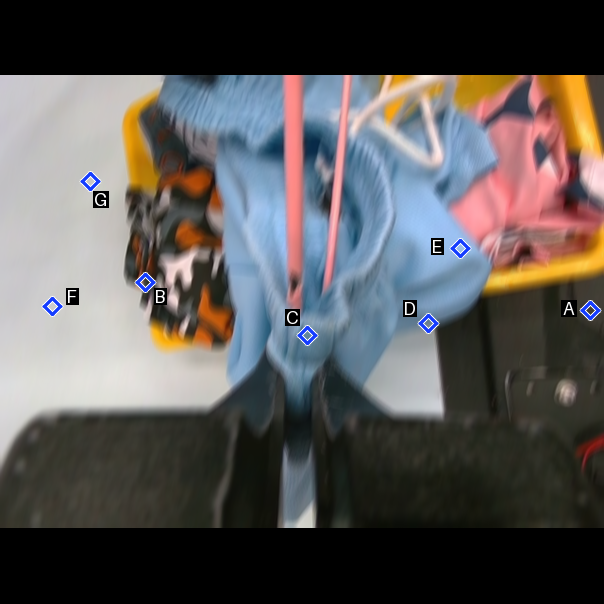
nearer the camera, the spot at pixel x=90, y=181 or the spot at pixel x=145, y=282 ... The spot at pixel x=145, y=282
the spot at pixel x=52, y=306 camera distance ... 51.2 centimeters
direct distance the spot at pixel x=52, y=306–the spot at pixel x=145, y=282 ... 28.3 centimeters
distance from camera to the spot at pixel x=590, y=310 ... 27.0 centimeters
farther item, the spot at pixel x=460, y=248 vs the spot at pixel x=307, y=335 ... The spot at pixel x=460, y=248
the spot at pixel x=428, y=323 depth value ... 25.1 centimeters
